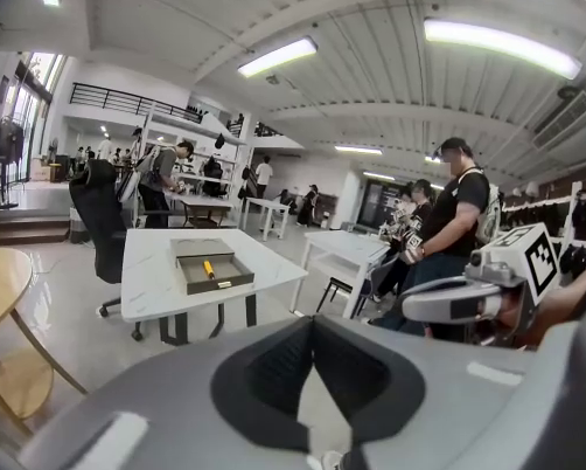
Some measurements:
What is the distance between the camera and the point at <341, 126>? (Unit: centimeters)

~360.8 centimeters

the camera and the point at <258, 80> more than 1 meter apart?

Yes

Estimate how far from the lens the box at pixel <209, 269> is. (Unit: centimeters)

~60.2 centimeters

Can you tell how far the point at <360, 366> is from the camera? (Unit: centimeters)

~6.6 centimeters

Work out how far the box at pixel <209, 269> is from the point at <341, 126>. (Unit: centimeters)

~425.9 centimeters

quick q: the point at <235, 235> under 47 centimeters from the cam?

No

